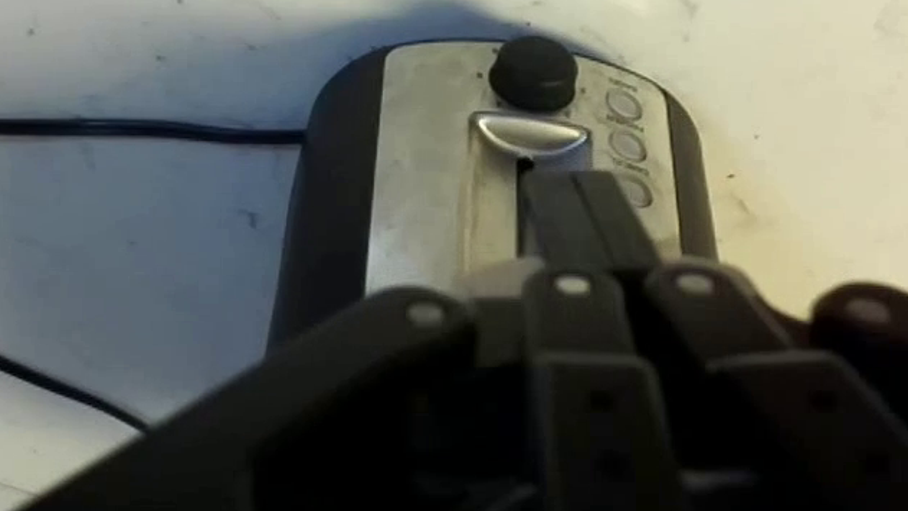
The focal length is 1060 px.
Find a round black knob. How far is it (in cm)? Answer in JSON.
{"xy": [533, 71], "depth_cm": 34.4}
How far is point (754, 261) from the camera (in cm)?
46.5
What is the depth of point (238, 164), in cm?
45.3
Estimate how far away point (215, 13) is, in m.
0.398
